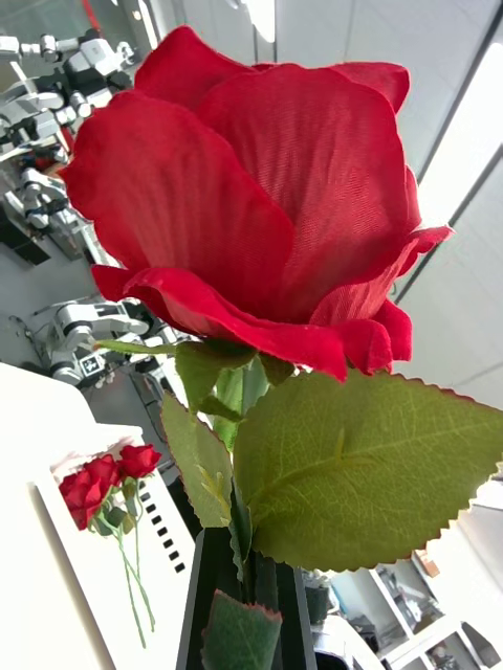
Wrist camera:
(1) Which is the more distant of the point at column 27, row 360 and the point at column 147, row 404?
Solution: the point at column 147, row 404
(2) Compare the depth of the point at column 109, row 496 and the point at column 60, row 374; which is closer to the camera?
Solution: the point at column 109, row 496
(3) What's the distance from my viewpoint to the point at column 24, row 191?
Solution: ~3.30 m
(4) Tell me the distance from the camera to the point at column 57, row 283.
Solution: ~4.10 m
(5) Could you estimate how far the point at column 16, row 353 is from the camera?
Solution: ~2.08 m
